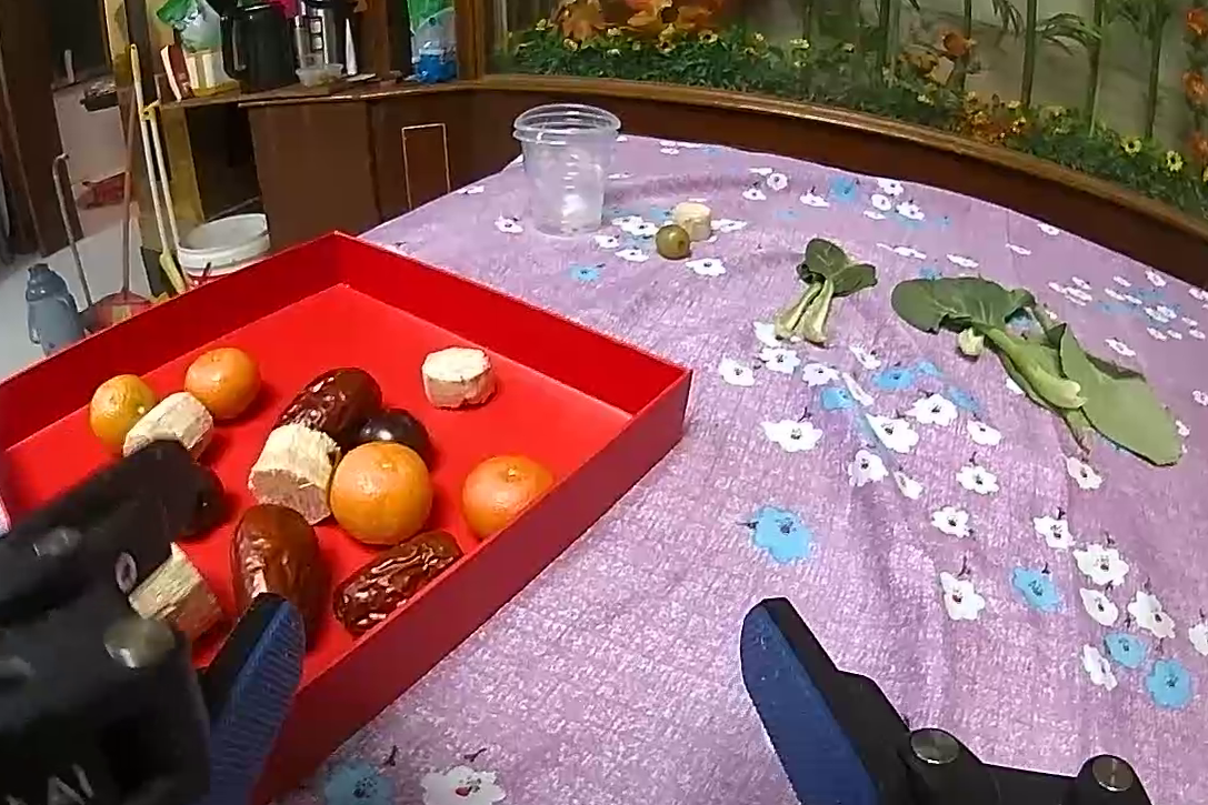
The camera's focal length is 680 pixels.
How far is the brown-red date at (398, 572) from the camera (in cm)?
20.5
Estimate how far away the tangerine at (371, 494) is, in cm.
22.4
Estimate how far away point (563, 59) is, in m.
1.348
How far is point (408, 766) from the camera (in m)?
0.165
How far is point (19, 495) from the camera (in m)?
0.238
